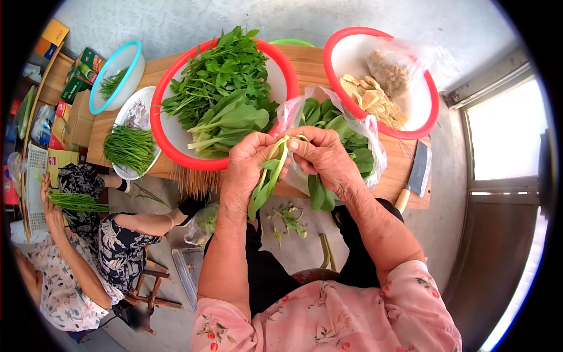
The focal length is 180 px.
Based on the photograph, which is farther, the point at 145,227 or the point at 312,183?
the point at 145,227

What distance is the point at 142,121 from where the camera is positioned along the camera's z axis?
509mm

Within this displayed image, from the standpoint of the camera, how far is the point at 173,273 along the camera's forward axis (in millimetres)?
758

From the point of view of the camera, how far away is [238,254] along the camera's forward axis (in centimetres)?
26.3

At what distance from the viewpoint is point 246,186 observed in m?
0.25

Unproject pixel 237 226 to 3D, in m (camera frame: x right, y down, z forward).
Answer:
(-0.061, 0.077, 0.260)

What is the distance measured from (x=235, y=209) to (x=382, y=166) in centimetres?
25.7

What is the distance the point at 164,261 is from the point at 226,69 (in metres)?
0.96

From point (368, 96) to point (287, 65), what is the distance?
216 millimetres

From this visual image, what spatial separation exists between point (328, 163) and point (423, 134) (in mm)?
331

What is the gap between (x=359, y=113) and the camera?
34.5 cm

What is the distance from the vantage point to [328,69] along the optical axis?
357 mm

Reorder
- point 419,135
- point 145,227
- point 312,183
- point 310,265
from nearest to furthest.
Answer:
point 312,183 < point 419,135 < point 145,227 < point 310,265

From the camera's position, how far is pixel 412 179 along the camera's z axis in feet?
1.40

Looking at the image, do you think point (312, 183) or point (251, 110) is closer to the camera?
point (312, 183)

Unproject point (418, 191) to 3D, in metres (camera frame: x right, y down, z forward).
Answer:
(0.429, 0.051, 0.425)

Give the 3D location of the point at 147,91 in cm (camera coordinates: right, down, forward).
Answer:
(-51.6, -33.1, 51.7)

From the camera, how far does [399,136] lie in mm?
327

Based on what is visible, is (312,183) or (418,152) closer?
(312,183)

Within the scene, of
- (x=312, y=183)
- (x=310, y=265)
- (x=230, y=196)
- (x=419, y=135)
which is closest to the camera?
(x=230, y=196)

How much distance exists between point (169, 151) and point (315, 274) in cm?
50.2

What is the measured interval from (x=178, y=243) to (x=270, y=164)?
2.655ft

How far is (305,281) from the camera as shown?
0.45 m
